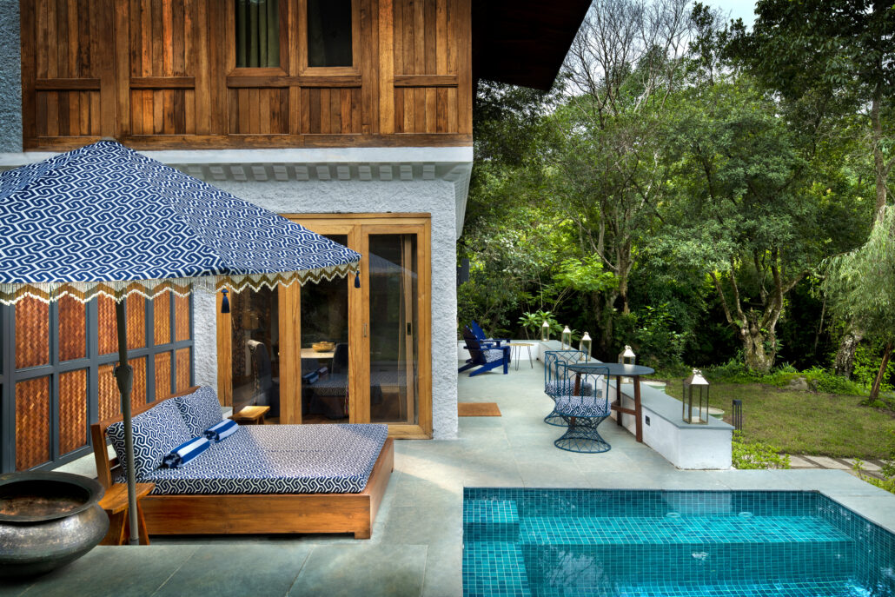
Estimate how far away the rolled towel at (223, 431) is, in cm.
494.5
